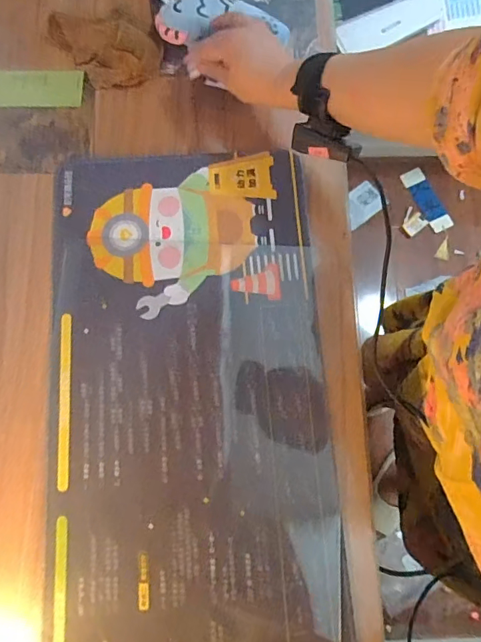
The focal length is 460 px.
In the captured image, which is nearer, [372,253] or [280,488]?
[280,488]

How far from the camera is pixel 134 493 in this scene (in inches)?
18.87

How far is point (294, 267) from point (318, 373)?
4.72 inches

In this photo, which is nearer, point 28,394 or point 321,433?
point 321,433

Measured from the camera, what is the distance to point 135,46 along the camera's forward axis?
0.538m

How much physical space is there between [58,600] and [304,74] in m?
0.551

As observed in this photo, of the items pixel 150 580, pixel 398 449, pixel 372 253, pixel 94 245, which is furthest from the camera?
pixel 372 253

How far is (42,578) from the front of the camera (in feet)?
1.560

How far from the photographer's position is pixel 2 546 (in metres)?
0.484

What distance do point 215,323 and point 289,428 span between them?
135 millimetres

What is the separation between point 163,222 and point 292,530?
354 millimetres

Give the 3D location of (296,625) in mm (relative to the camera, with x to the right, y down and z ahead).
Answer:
(54, 284, 458)

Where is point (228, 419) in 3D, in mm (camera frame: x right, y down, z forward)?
(-12, 100, 492)

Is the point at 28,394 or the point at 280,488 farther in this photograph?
the point at 28,394

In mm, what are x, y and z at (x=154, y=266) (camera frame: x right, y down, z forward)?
(-96, -63, 516)

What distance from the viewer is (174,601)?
0.465 meters

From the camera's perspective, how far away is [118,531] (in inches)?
18.64

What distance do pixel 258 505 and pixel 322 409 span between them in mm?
114

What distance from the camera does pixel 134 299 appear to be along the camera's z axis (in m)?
0.510

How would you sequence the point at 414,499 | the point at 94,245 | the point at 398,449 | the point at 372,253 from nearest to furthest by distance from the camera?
the point at 94,245
the point at 414,499
the point at 398,449
the point at 372,253

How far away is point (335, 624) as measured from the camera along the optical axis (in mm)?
457

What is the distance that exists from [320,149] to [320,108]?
0.160ft

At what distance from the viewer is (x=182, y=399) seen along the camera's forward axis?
1.624ft
